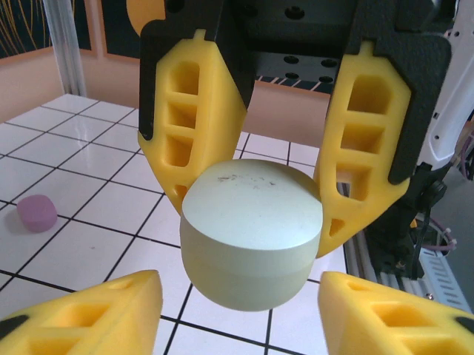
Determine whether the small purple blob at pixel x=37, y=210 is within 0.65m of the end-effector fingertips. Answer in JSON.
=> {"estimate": true}
